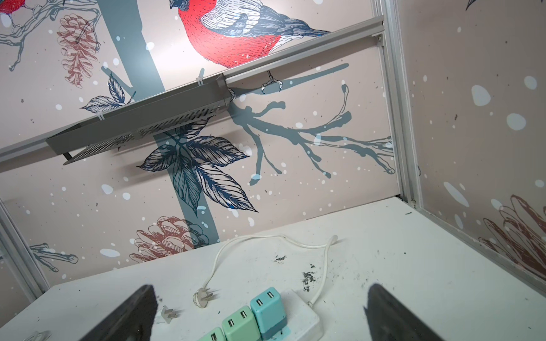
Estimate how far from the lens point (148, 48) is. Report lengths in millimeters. Approximately 554 millimeters.
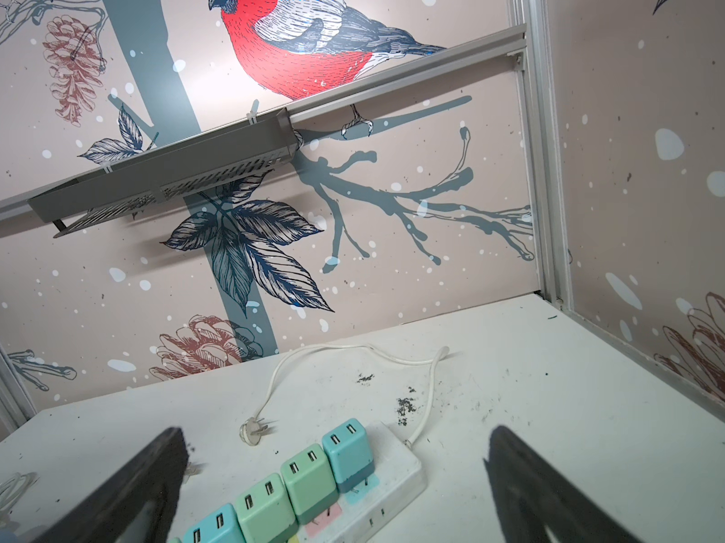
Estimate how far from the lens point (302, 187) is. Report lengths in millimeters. Approximately 585 millimeters.
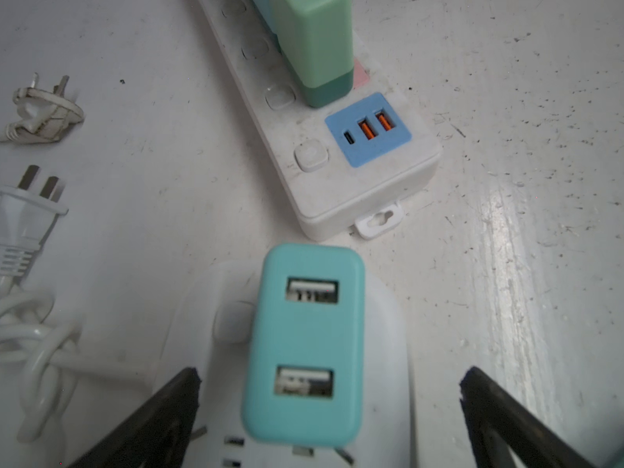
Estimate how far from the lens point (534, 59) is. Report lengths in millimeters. Approximately 164 millimeters.
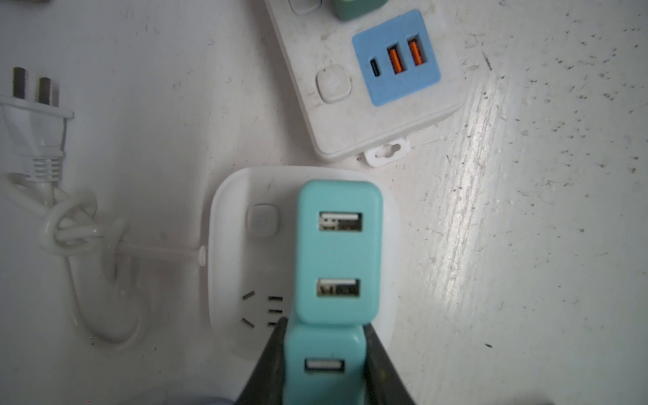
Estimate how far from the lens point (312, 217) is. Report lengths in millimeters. Approximately 64 millimeters.
